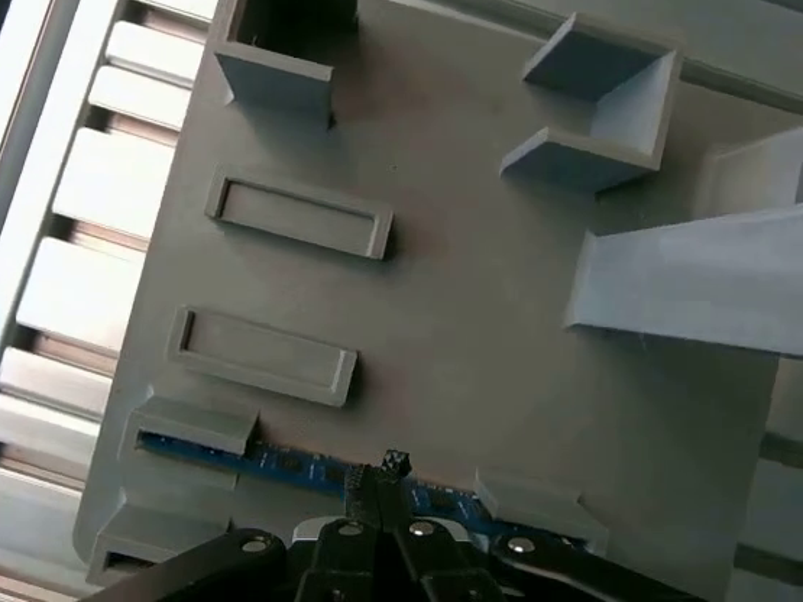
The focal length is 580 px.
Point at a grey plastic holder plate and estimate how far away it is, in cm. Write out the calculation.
Pixel: (473, 381)
Edges: (147, 258), (768, 405)
Apparent size = √((768 - 147)² + (405 - 258)²) = 638 px
Real size ≈ 21.7 cm
Distance = focal length × real size / apparent size = 580 × 21.7 / 638 = 19.7 cm
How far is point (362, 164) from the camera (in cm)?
19.2
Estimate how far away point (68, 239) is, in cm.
19.8
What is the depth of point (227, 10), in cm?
15.5
